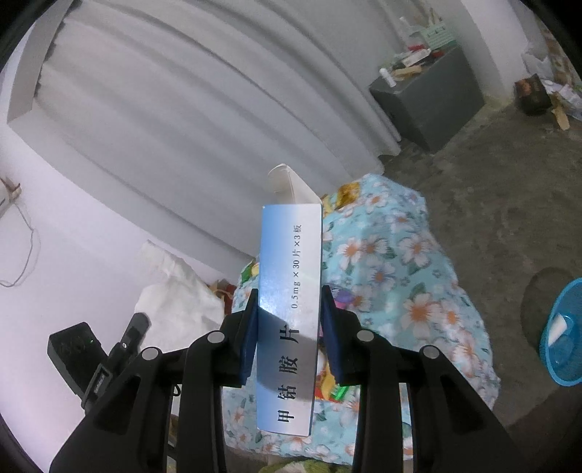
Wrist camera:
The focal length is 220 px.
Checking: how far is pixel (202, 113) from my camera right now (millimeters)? 931 mm
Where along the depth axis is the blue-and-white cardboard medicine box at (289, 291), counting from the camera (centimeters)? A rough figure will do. 10 cm
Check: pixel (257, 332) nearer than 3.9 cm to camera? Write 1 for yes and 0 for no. 0
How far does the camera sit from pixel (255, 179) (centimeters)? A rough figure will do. 120 cm
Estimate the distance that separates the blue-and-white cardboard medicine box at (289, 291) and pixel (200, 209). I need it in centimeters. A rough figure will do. 133 cm
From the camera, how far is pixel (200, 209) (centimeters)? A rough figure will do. 130 cm
